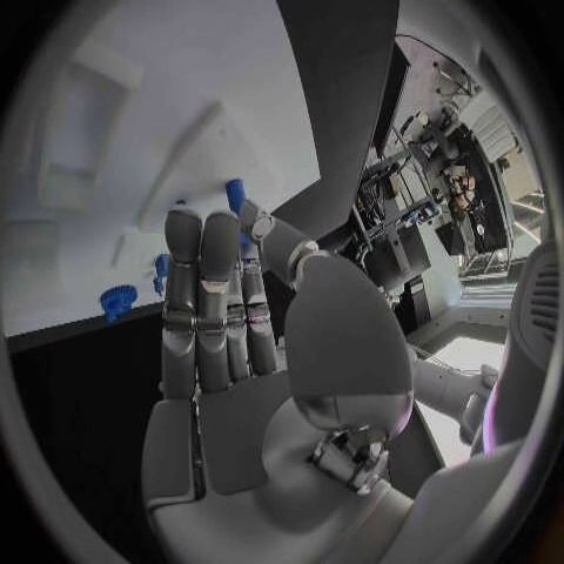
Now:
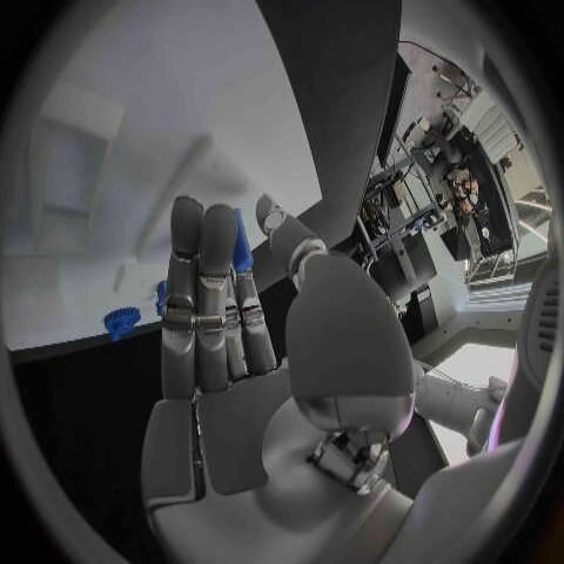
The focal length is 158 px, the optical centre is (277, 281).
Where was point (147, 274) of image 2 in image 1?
[147, 246]
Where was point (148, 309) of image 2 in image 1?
[146, 287]
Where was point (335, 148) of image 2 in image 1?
[334, 128]
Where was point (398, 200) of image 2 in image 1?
[394, 191]
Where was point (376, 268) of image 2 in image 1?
[370, 258]
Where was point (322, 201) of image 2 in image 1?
[321, 181]
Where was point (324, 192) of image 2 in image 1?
[323, 172]
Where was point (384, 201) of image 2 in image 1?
[380, 192]
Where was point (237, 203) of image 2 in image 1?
[241, 174]
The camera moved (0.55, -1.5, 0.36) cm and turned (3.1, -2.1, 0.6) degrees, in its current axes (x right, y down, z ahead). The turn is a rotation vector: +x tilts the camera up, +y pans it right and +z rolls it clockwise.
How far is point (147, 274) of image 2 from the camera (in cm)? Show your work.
In image 1: (147, 246)
Lens distortion: too large to triangulate
Estimated depth ≈ 13.9 cm
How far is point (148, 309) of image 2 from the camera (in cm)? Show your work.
In image 1: (146, 287)
Lens distortion: too large to triangulate
Estimated depth ≈ 21.5 cm
